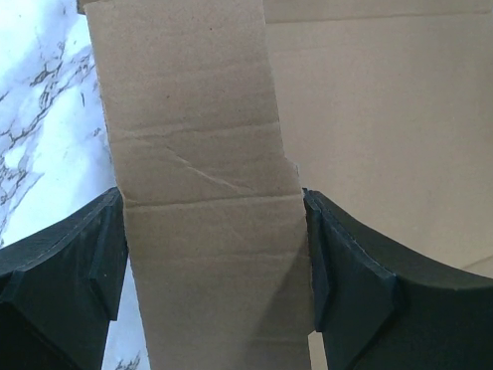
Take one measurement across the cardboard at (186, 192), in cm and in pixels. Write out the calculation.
True size ≈ 5.8 cm
Edges: (125, 203), (297, 173)
Size in the image = √((297 − 125)² + (203 − 173)²) = 175 px
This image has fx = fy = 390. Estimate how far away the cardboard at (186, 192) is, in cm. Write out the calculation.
Distance from the camera = focal length × true size ÷ size in the image = 390 × 5.8 ÷ 175 = 12.9 cm
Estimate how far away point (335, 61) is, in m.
0.242
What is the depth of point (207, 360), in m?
0.130
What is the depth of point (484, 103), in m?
0.286
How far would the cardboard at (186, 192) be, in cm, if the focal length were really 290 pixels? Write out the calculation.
Distance from the camera = focal length × true size ÷ size in the image = 290 × 5.8 ÷ 175 = 9.6 cm
